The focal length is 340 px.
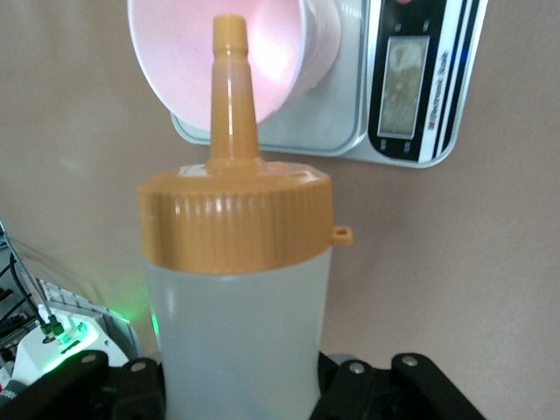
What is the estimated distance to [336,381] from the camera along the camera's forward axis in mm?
107

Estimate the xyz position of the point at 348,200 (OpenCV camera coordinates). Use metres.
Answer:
(0.051, -0.008, 0.261)

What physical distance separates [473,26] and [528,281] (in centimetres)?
16.7

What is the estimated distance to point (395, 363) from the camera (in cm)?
10.5

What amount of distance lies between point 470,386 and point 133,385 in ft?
0.936

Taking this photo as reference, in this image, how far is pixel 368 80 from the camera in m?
0.198

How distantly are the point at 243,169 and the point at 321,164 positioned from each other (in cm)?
16.4

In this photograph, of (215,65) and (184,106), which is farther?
(184,106)

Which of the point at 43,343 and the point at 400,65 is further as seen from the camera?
the point at 43,343

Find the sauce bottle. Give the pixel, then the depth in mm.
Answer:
[237, 290], 88 mm

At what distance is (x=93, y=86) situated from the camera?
331 millimetres

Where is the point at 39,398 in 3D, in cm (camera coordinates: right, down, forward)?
(-6.9, 5.3, 9.5)

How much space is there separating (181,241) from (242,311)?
0.025 meters

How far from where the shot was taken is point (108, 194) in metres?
0.394

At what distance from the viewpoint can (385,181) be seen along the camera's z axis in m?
0.243

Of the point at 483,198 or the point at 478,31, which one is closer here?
the point at 478,31

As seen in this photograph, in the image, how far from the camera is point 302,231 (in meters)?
0.100

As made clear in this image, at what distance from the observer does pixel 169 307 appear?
0.092 metres
